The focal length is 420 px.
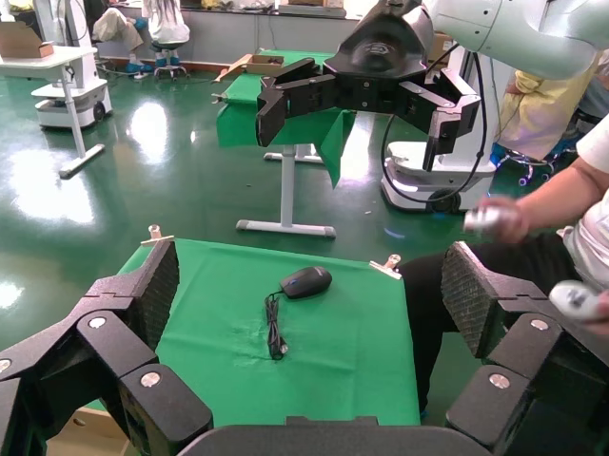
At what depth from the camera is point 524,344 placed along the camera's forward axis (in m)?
0.099

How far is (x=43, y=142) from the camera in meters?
3.214

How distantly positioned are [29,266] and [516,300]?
235.4 centimetres

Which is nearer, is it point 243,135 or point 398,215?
point 243,135

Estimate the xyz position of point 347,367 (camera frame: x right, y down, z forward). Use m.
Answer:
(0.073, 0.239, 0.708)

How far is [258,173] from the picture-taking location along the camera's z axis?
306.0 centimetres

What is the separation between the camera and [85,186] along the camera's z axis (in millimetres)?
2698

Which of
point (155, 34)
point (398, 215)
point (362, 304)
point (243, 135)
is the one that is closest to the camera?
point (362, 304)

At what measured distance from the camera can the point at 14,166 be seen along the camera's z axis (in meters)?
2.853

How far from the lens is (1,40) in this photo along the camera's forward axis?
2.516m

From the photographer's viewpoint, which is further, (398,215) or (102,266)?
(398,215)

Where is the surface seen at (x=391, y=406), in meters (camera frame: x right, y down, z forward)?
(0.136, 0.281, 0.653)

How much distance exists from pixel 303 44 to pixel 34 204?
370.7cm

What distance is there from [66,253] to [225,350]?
70.17 inches

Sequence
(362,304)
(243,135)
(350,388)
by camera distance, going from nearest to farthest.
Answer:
(350,388) → (362,304) → (243,135)

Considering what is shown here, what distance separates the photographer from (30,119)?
3.628 m

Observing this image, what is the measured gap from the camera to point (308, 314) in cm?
80.3

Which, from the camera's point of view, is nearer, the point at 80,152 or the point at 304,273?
the point at 304,273

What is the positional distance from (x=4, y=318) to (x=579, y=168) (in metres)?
2.073

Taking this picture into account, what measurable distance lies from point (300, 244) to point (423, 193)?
35.43 inches

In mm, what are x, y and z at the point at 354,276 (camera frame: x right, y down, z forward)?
(108, 108, 911)

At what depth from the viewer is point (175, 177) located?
2.903m

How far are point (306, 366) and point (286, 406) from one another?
0.084 m
